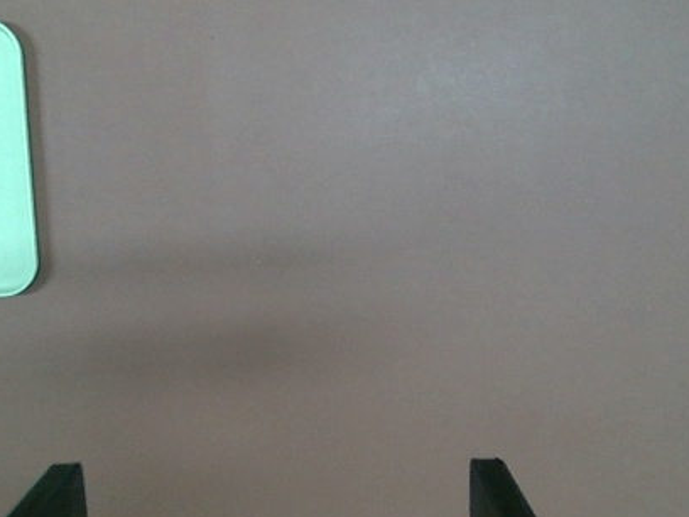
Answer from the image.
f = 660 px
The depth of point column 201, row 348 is 64.3 cm.
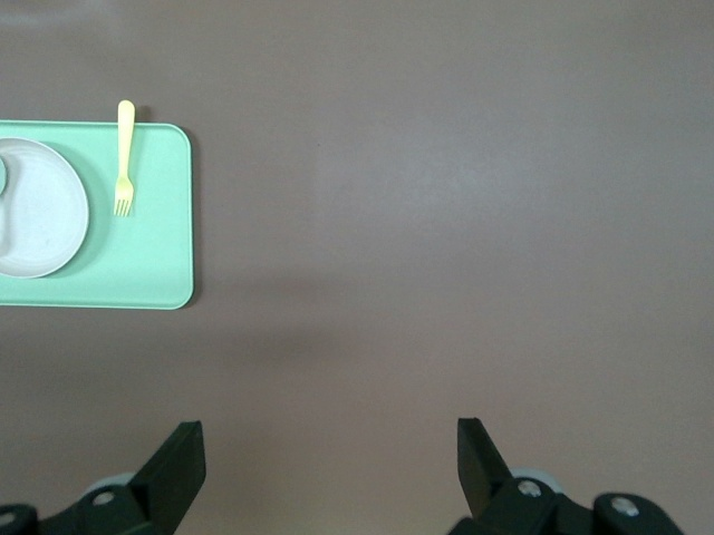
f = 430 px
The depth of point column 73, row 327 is 64.2 cm.
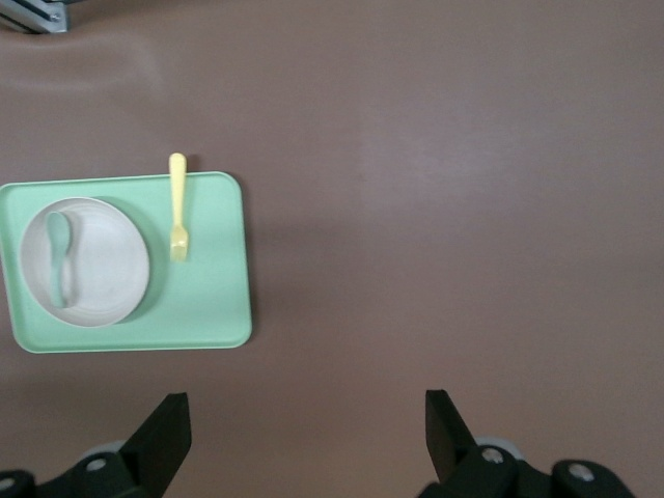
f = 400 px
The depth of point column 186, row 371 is 62.8 cm.
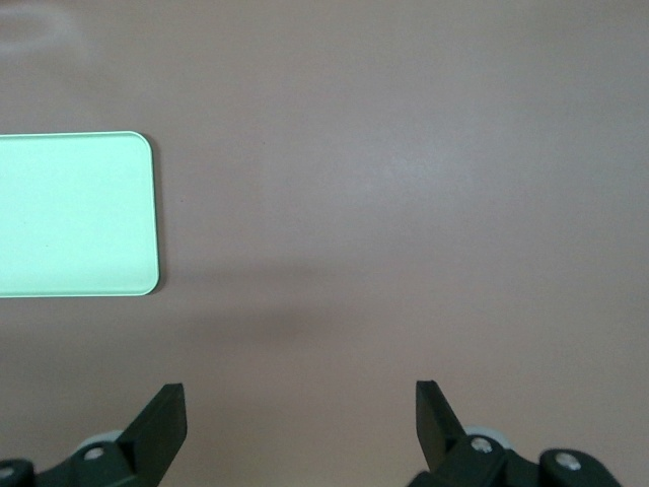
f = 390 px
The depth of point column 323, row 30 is 60.1 cm.
